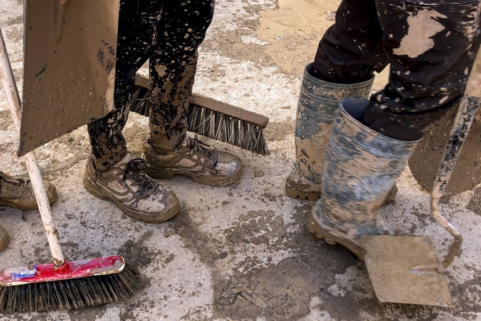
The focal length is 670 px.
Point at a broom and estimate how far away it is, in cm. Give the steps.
Position in the image: (212, 119)
Endpoints: (134, 92), (265, 141)
Apparent size = sqrt((265 - 134)^2 + (141 - 92)^2) = 140 px
Physical size ≈ 38.9 cm
Depth = focal length * physical size / apparent size = 670 * 38.9 / 140 = 186.2 cm
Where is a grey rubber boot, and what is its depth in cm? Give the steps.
Position in the image: (357, 180)
Endpoints: (344, 245), (367, 100)
Apparent size = sqrt((367 - 344)^2 + (245 - 100)^2) = 147 px
Physical size ≈ 31.3 cm
Depth = focal length * physical size / apparent size = 670 * 31.3 / 147 = 142.7 cm
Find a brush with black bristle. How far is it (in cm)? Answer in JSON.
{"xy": [64, 285], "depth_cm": 145.3}
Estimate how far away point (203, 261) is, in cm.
157.6
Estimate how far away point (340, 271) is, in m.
1.55
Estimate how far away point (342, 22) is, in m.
1.48
